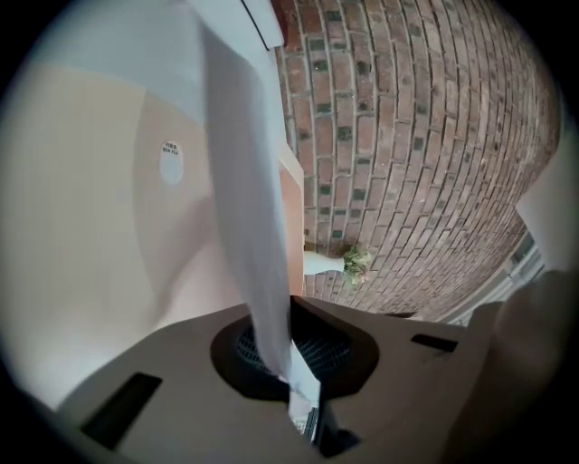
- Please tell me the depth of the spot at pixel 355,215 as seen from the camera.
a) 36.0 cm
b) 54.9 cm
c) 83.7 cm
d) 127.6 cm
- b) 54.9 cm
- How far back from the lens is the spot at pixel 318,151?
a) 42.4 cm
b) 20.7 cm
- a) 42.4 cm
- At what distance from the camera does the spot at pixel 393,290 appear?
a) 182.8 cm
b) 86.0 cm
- b) 86.0 cm
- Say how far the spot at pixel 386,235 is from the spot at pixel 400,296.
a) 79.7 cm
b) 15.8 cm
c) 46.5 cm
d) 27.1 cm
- a) 79.7 cm
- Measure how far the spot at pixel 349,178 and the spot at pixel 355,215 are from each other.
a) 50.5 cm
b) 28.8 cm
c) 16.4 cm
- c) 16.4 cm
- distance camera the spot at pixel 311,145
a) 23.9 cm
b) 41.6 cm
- b) 41.6 cm
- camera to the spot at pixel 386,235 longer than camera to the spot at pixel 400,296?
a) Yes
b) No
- b) No
